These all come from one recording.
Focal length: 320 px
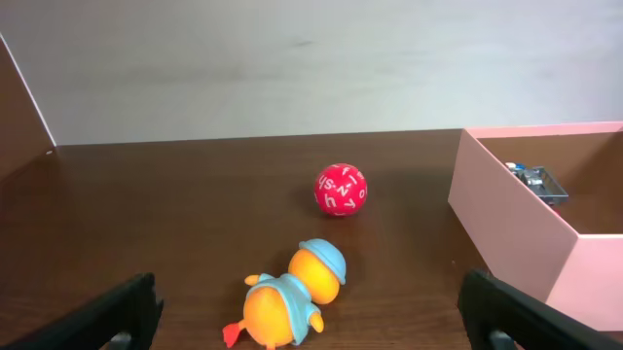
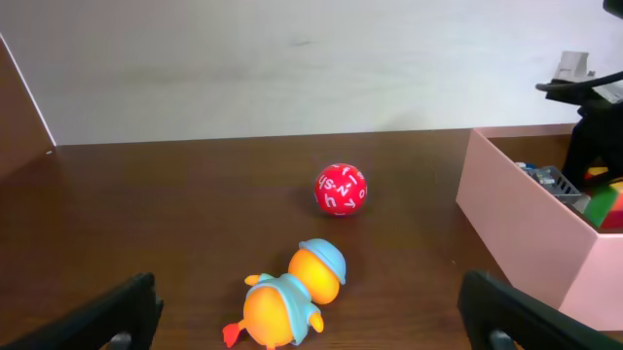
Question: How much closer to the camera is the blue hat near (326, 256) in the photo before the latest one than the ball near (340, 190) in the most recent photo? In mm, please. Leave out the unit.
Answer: 89

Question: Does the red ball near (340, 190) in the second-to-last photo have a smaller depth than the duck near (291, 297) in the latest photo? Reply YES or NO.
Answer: NO

